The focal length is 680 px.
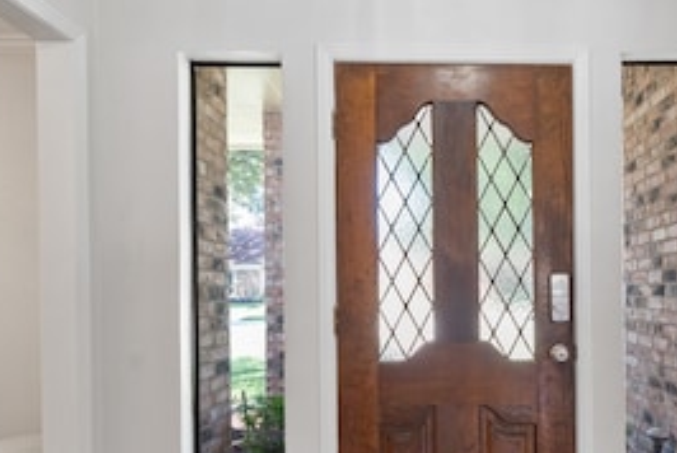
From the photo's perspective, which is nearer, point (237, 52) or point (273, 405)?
point (237, 52)

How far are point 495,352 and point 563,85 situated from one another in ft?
3.48

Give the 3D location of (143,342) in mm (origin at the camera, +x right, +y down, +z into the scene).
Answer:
(-703, 448, 2672)

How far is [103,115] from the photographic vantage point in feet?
9.09

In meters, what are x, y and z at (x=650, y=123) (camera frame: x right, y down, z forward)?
(1.49, -0.49, 3.08)

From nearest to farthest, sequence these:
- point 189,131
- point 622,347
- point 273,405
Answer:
point 622,347 < point 189,131 < point 273,405

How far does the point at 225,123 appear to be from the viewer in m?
3.32

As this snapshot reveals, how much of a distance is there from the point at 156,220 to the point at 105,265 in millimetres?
253

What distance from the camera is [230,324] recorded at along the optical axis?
3347mm

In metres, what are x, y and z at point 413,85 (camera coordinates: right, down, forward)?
(0.31, -0.53, 2.65)

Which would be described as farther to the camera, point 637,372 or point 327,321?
point 637,372

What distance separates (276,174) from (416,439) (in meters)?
1.82

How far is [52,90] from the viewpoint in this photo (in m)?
2.68

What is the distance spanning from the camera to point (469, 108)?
8.61ft

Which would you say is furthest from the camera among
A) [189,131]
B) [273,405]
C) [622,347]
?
[273,405]

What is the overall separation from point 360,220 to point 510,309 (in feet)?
2.20

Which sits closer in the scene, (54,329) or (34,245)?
(54,329)

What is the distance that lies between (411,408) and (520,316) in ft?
1.81

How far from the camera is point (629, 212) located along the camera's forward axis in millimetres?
3325

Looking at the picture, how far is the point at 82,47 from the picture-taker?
273cm

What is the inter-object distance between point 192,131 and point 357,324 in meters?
1.01

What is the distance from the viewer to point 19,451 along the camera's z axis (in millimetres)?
3132

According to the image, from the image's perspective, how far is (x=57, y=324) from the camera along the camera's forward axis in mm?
2575
